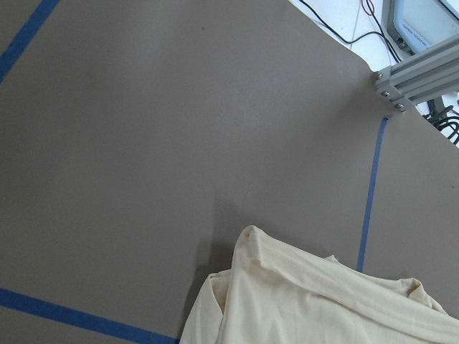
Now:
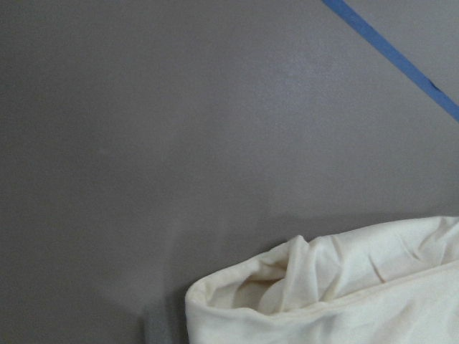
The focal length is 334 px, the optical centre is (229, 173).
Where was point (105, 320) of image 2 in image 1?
out of view
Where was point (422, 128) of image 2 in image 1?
out of view
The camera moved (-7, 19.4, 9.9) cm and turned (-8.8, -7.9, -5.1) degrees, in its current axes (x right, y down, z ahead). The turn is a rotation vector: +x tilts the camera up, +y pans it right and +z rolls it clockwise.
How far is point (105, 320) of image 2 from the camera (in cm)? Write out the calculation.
In image 1: out of view, so can't triangulate
Depth by eye ≈ 14.2 cm
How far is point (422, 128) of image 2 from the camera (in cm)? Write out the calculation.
In image 1: out of view, so can't triangulate
Depth by eye ≈ 21.8 cm
